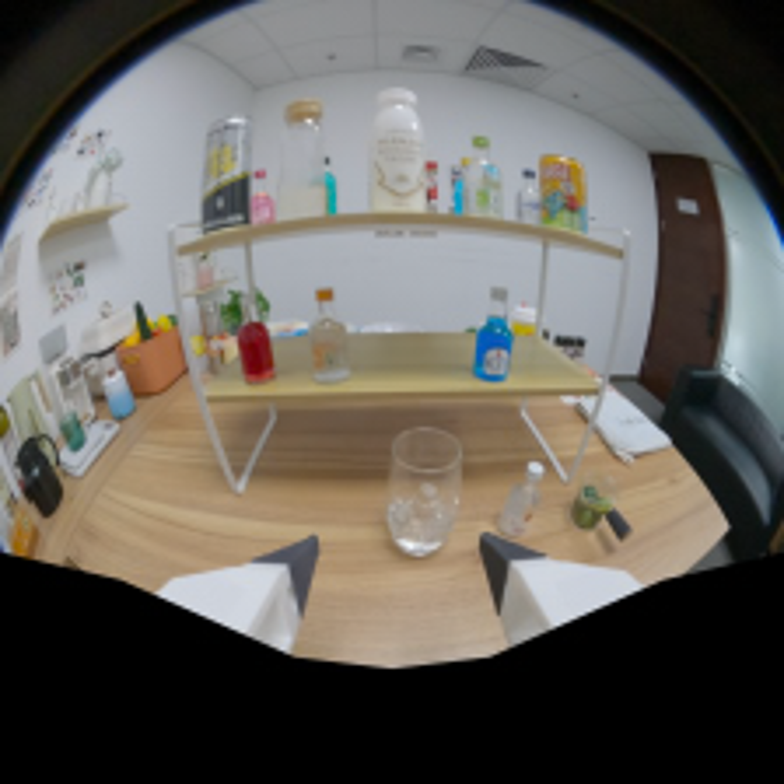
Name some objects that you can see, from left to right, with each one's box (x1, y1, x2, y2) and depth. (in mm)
- orange basket: [116, 326, 186, 396], 589 mm
- two-tier shelf rack: [168, 214, 630, 494], 360 mm
- red liquid bottle: [238, 294, 276, 385], 296 mm
- clear bottle with orange cap: [276, 98, 326, 220], 215 mm
- small clear bottle: [308, 287, 350, 382], 305 mm
- white bottle: [368, 88, 427, 214], 221 mm
- clear drinking glass: [388, 427, 462, 556], 306 mm
- small clear bottle: [466, 136, 504, 217], 224 mm
- blue liquid bottle: [472, 287, 514, 382], 300 mm
- white bottle: [497, 462, 546, 536], 290 mm
- white bottle: [518, 168, 542, 224], 311 mm
- yellow beverage can: [539, 154, 588, 234], 213 mm
- green jigger: [570, 472, 616, 528], 292 mm

